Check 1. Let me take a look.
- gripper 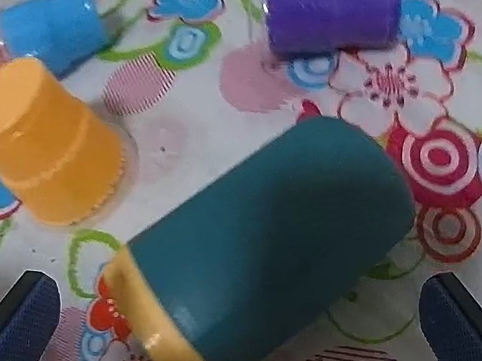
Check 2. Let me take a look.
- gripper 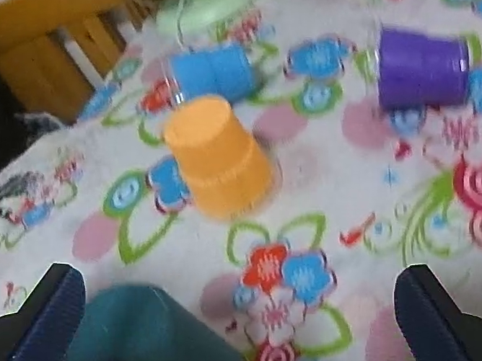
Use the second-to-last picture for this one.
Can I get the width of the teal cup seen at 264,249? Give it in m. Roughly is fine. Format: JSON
{"value_m": 0.06}
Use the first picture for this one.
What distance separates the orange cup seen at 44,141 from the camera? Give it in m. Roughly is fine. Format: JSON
{"value_m": 0.19}
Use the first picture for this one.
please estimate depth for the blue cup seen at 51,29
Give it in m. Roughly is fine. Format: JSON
{"value_m": 0.29}
